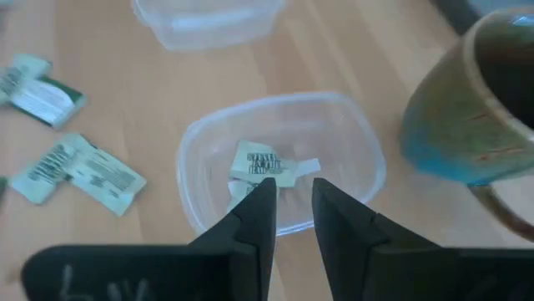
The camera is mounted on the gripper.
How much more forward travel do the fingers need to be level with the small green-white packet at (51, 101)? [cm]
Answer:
Around 15.2 cm forward.
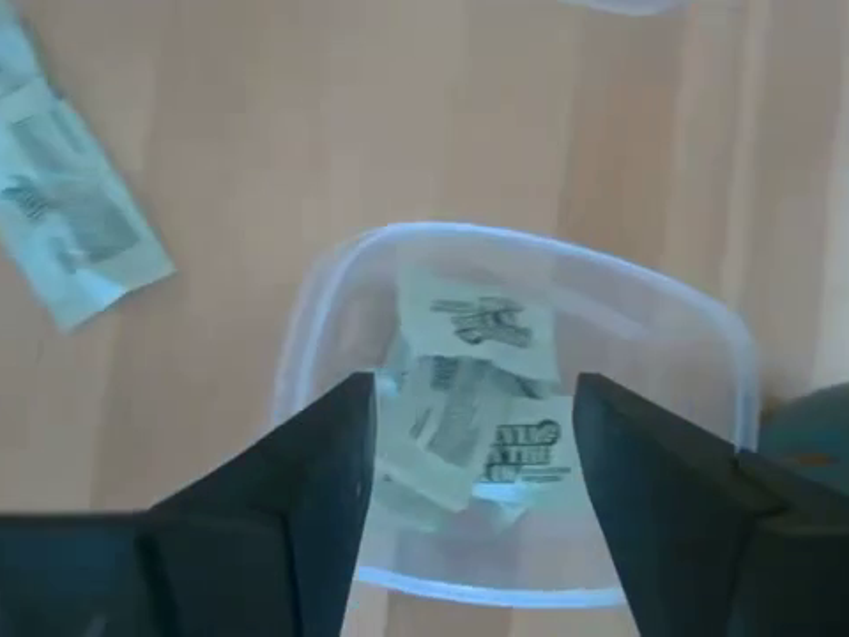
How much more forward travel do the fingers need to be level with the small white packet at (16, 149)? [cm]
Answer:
Around 6.4 cm forward.
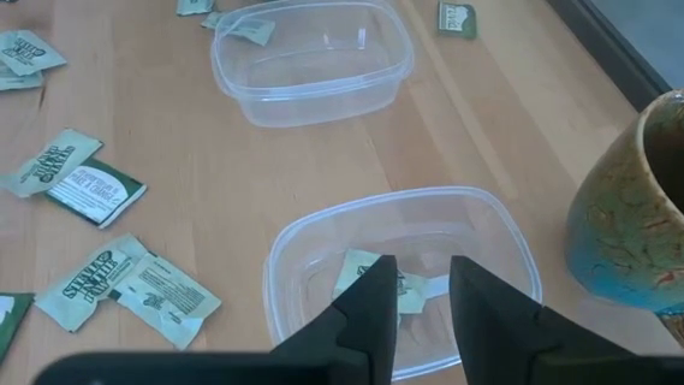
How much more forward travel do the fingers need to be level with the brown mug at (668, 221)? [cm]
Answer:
Around 6.0 cm forward.
